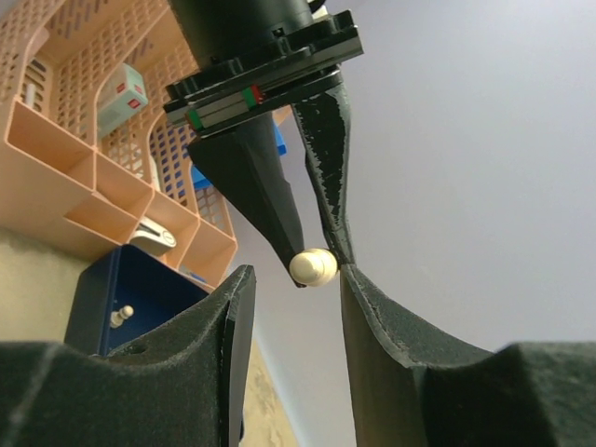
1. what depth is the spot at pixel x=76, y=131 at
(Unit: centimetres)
46.3
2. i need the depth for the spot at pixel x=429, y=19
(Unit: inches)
27.5
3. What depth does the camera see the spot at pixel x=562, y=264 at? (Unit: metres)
0.549
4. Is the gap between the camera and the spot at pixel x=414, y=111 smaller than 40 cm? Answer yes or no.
No
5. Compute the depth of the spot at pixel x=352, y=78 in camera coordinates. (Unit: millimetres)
738
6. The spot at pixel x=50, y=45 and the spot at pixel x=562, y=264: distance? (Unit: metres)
0.770
